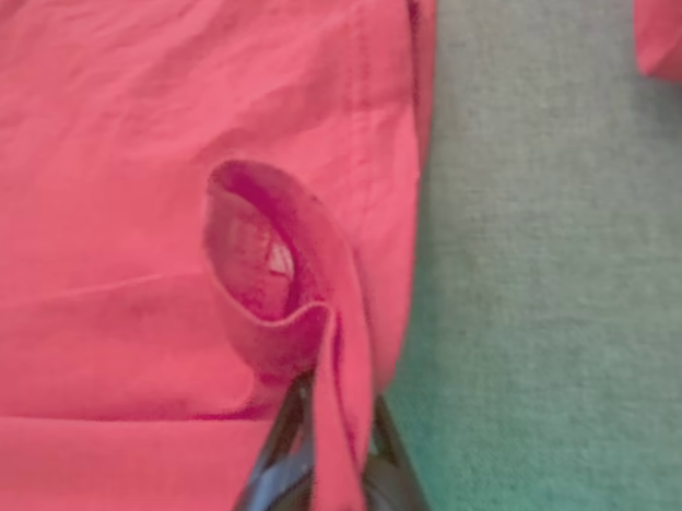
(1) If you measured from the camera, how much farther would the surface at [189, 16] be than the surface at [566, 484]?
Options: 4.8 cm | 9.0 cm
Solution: 9.0 cm
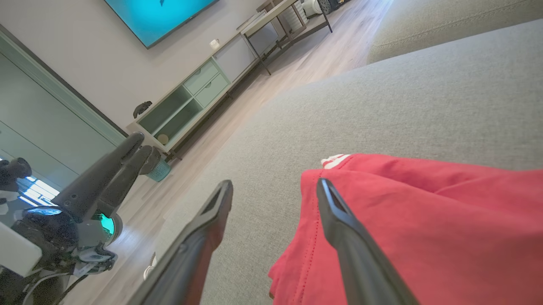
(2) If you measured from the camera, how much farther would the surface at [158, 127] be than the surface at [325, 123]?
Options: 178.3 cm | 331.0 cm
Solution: 178.3 cm
